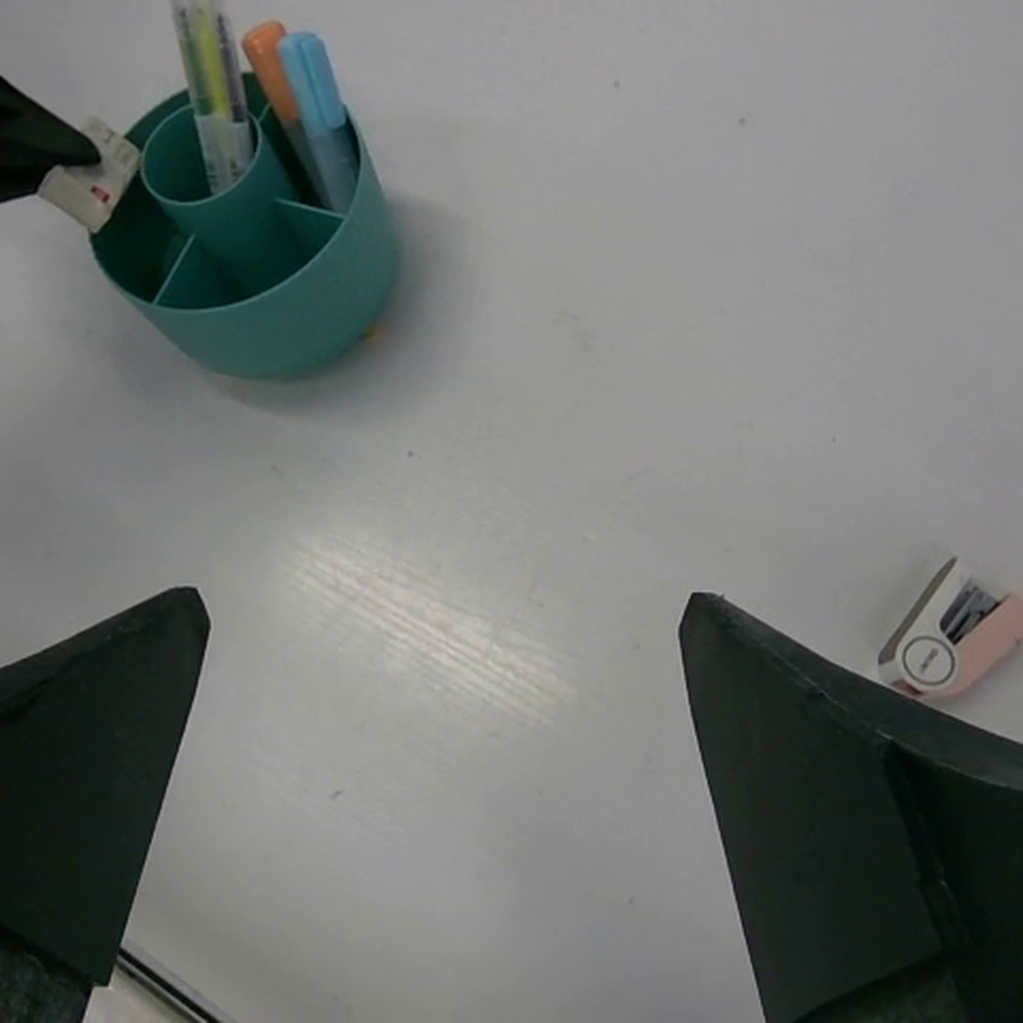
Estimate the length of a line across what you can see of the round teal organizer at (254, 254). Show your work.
Real size ≈ 12.4 cm
Edges: (193, 356), (287, 146)
Size in the image = √((287 - 193)² + (356 - 146)²) = 230 px
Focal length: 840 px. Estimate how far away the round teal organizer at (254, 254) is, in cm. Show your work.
Distance = focal length · real size / size in the image = 840 · 12.4 / 230 = 45.3 cm
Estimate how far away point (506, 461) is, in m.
0.447
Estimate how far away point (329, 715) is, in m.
0.420
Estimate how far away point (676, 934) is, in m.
0.362
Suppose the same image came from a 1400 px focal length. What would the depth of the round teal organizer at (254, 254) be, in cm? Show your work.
Distance = focal length · real size / size in the image = 1400 · 12.4 / 230 = 75.5 cm
